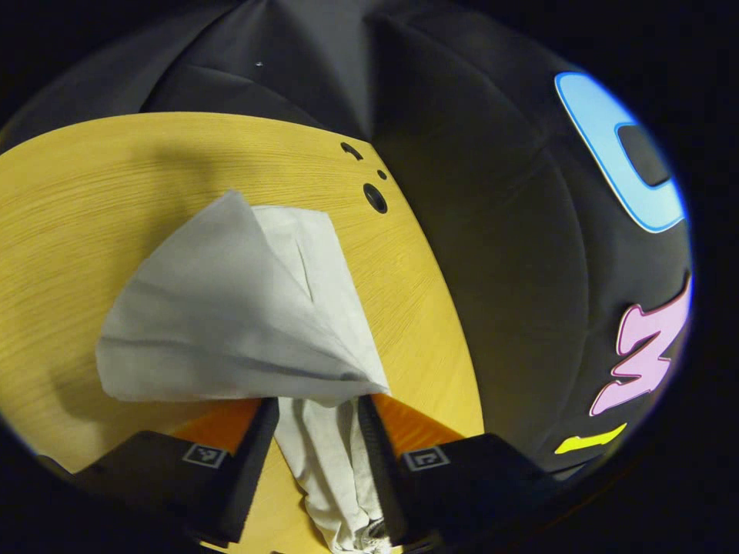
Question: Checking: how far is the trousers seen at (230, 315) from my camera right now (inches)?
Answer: 4.9 in

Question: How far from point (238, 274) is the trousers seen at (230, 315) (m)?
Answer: 0.031 m

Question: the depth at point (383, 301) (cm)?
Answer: 28.7 cm

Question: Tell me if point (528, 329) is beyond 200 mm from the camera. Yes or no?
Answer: Yes

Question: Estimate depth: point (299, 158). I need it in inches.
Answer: 9.8 in

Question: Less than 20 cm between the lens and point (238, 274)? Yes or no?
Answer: Yes

